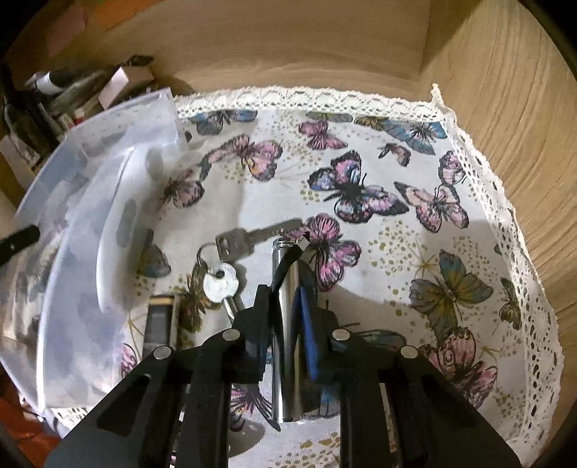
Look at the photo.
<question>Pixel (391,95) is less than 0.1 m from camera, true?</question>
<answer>Nope.</answer>
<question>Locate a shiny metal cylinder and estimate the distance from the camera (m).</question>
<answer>(286,324), 0.101 m</answer>
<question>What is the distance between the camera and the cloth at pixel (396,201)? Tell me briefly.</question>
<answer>That's 0.160 m.</answer>
